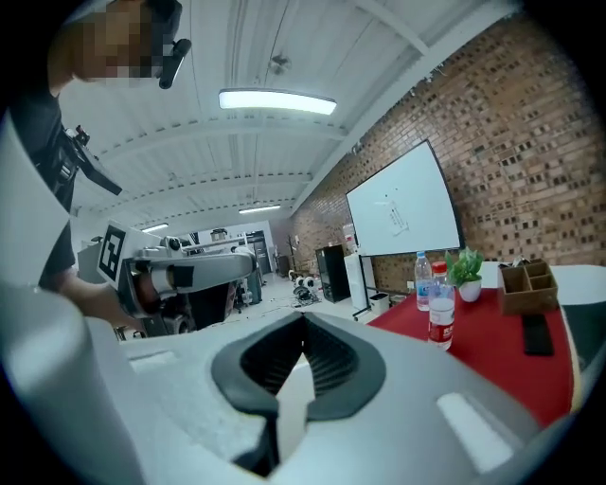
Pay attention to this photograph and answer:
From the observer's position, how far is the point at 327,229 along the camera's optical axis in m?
3.146

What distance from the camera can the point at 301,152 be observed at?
8.472 feet

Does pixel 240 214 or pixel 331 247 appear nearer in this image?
pixel 331 247

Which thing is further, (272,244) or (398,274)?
(272,244)

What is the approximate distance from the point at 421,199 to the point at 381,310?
1508 millimetres

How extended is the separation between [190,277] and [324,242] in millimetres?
3259

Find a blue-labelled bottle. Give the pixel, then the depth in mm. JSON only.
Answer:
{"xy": [422, 281], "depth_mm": 431}

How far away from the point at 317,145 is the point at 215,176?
217.5 cm

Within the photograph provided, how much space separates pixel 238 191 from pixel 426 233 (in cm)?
392.5

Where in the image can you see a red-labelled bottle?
(441,308)

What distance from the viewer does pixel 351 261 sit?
2047 mm

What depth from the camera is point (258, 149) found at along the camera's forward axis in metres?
2.009

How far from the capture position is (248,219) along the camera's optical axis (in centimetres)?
447.1

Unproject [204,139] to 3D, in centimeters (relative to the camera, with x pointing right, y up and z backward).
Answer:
(-146.7, 150.7, -159.7)

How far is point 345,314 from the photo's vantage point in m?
2.068

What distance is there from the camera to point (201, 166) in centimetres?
211.4

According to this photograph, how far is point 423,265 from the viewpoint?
43.4 centimetres

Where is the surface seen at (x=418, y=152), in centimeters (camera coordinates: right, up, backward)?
(98.2, 76.8, -91.0)

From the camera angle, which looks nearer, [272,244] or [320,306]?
[320,306]
